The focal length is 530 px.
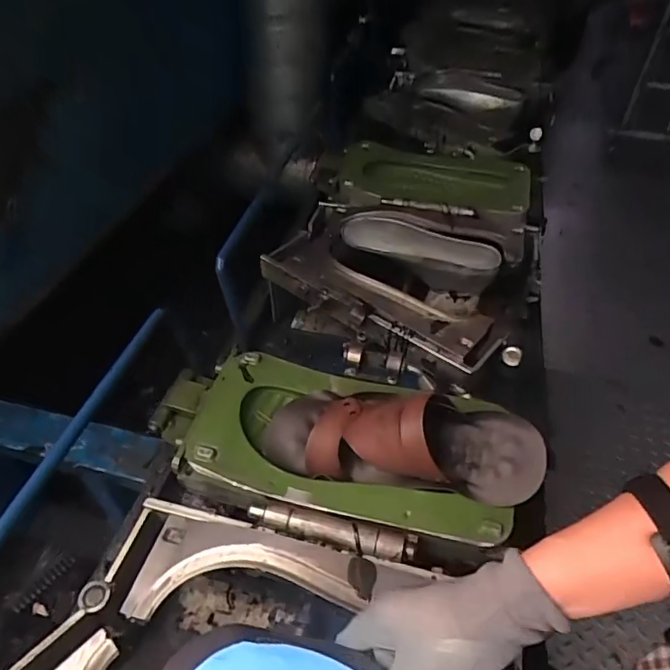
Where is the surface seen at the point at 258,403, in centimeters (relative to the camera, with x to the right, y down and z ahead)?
(-9.2, 8.2, 63.2)

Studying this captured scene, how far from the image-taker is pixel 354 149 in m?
1.091

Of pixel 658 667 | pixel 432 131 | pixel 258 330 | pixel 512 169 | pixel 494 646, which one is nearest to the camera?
pixel 494 646

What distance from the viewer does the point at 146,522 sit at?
538 mm

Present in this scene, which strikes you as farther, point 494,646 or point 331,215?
point 331,215

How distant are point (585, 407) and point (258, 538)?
1.618m

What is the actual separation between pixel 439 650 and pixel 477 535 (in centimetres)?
17.5

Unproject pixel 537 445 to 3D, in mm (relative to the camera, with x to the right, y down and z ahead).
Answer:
(201, 110, 527)

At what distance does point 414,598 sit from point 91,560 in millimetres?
1202

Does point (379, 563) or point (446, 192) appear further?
point (446, 192)

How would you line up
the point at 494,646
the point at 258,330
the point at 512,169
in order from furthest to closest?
1. the point at 512,169
2. the point at 258,330
3. the point at 494,646

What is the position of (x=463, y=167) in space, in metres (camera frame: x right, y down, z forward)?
(0.260, -0.338, 1.074)

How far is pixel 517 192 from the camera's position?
108.3cm

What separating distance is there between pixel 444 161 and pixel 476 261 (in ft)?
1.153

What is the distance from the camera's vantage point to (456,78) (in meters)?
1.489

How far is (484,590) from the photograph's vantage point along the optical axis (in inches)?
14.13

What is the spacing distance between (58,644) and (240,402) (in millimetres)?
279

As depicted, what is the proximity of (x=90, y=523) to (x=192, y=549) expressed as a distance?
3.036 feet

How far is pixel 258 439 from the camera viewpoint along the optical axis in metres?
0.605

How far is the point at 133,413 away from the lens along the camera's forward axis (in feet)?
5.805

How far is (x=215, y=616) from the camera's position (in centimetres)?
61.0

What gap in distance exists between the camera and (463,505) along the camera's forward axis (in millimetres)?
530

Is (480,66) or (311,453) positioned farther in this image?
(480,66)
